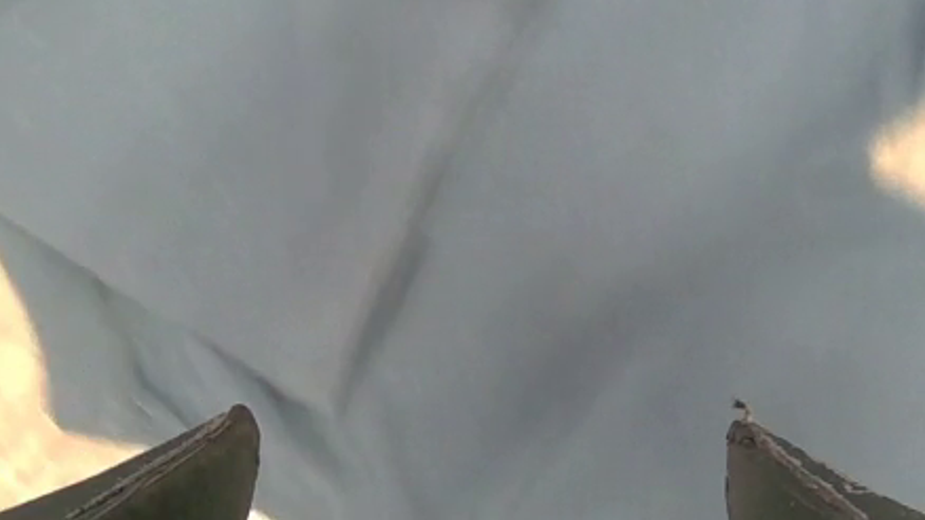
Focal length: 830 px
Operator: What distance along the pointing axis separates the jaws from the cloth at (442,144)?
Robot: The cloth at (442,144) is 17.3 cm ahead.
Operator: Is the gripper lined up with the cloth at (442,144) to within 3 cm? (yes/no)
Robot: No
